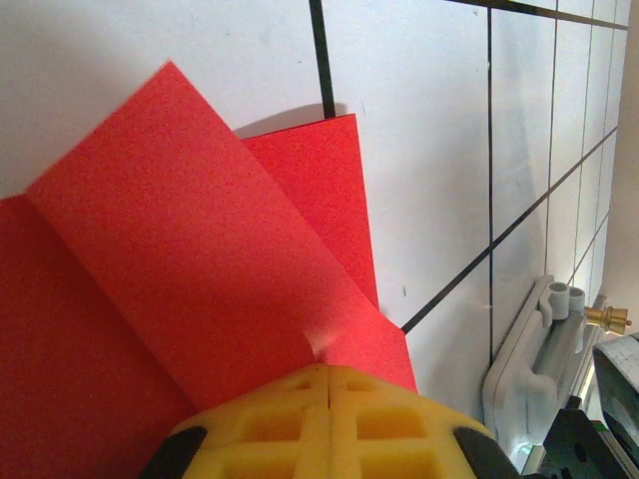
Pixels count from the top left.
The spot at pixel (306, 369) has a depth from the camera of 3.4 inches.
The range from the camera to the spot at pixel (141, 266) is 2.4 inches.
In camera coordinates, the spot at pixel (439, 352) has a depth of 6.0 inches.
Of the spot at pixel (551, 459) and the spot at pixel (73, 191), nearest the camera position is the spot at pixel (73, 191).
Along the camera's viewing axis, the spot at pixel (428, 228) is 5.2 inches out.
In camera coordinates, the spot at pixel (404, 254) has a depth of 4.9 inches.
